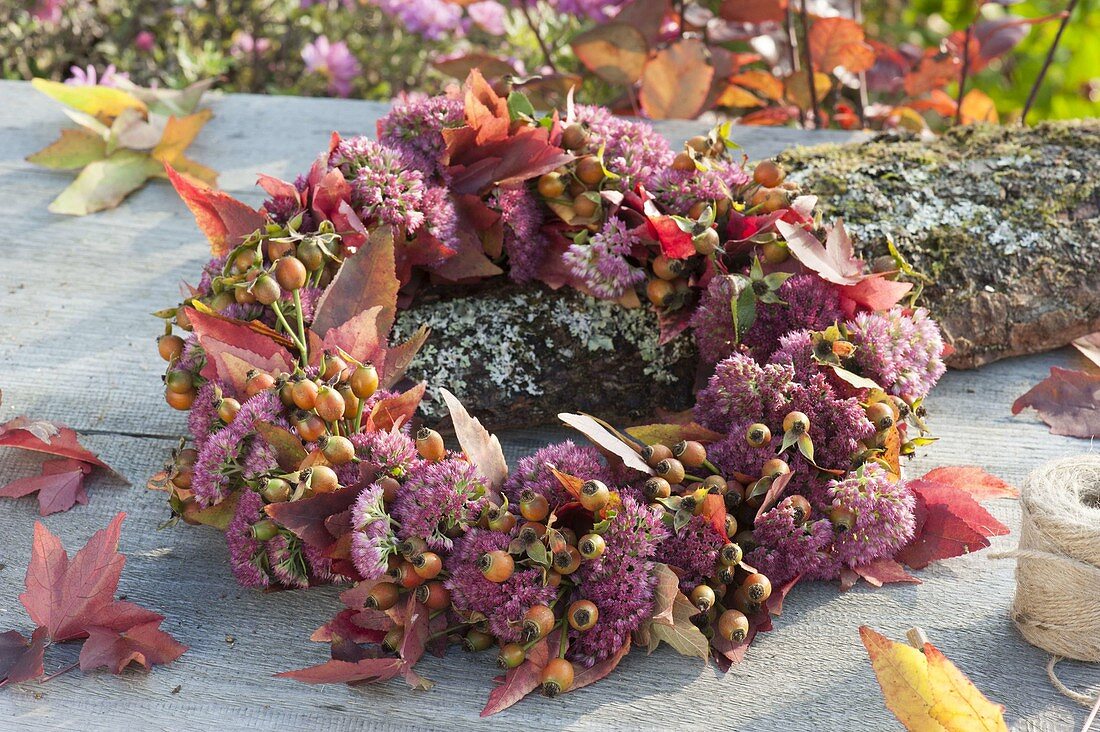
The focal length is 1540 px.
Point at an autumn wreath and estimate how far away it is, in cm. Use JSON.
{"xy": [564, 502], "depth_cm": 58.9}
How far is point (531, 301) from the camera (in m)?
0.72
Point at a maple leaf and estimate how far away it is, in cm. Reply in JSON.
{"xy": [72, 580], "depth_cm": 59.0}
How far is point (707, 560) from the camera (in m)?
0.59
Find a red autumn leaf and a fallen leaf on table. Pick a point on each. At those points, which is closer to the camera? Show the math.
Red autumn leaf: at (348, 672), depth ≈ 56.8 cm
Fallen leaf on table: at (121, 141), depth ≈ 86.1 cm
Compare the depths: 56.8 < 86.1
Closer to the camera: red autumn leaf
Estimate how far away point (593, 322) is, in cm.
71.2
